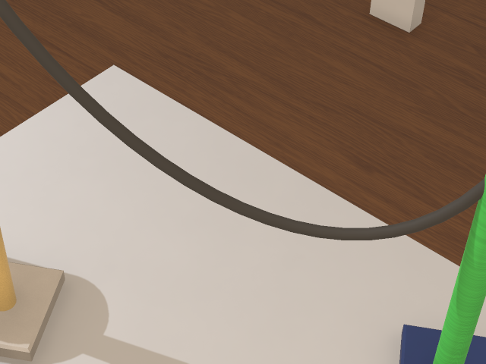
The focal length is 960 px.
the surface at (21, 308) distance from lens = 28.5 inches
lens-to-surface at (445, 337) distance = 25.8 inches
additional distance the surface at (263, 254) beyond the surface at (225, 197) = 7.2 inches
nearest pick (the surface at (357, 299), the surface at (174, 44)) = the surface at (357, 299)
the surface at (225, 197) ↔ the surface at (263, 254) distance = 7.5 inches
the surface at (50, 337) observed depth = 28.5 inches
